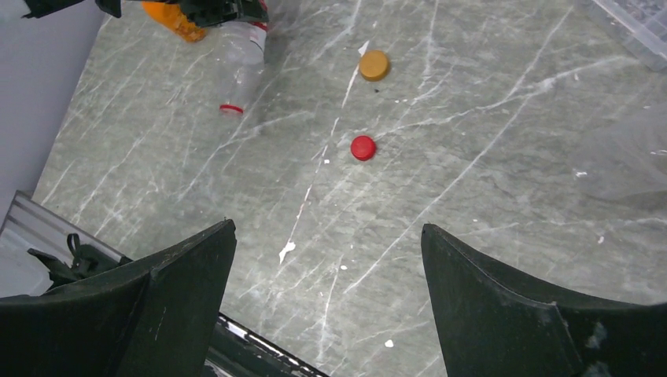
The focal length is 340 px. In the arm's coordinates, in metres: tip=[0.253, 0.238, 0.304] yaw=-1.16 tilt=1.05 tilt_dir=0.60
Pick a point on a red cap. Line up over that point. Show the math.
Red cap: at (362, 147)
Spot straight below the gripper: (409, 234)
Error right in the picture ≈ -0.056 m
Error up in the picture ≈ 0.113 m
Picture right, in the arm's axes = (cos(yaw), sin(yaw)) = (cos(-1.16), sin(-1.16)) = (0.399, -0.917)
Picture up, in the arm's axes = (-sin(yaw), cos(yaw)) = (0.917, 0.399)
Move = error right × picture right + error up × picture up = -0.056 × (0.399, -0.917) + 0.113 × (0.917, 0.399) = (0.081, 0.096) m
New position = tip + move = (0.253, 0.238) + (0.081, 0.096) = (0.334, 0.334) m
Length of the move = √(0.081² + 0.096²) = 0.126 m
Lined up to begin with (within 0.02 m)? 0.126 ≥ 0.02, so no
